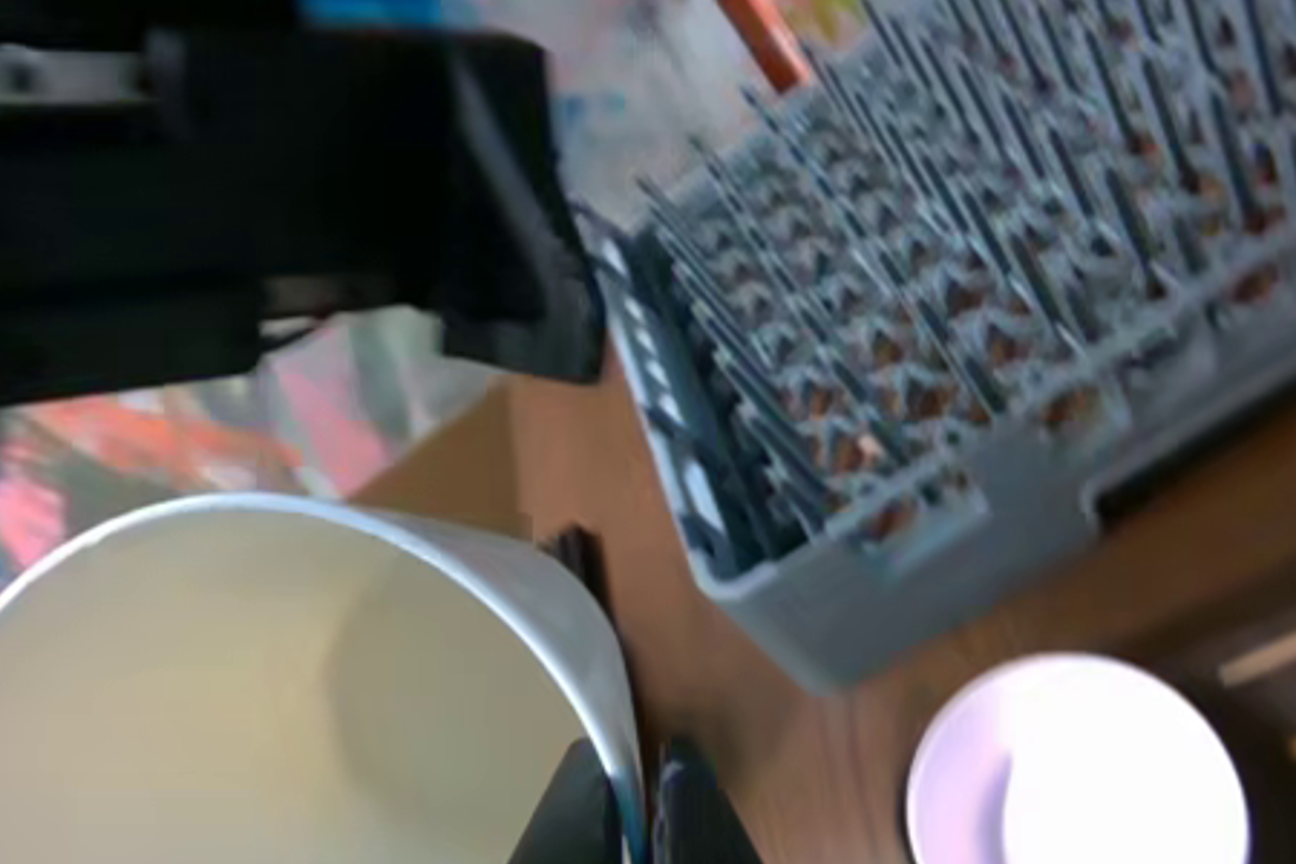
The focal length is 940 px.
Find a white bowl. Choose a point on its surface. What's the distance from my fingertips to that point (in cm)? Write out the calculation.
Where the fingertips would meet: pixel (614, 816), depth ≈ 9.5 cm
White bowl: pixel (1075, 799), depth ≈ 38.2 cm
Ahead = object depth − fingertip depth = 38.2 − 9.5 = 28.7 cm
Right of the fingertips ≈ 18.9 cm
Down from the fingertips ≈ 9.9 cm
Straight-line distance = √(ahead² + right² + down²) = √(28.7² + 18.9² + 9.9²) = 35.8 cm
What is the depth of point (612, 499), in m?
0.70
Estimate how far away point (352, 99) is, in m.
0.18
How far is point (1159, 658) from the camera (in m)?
0.40
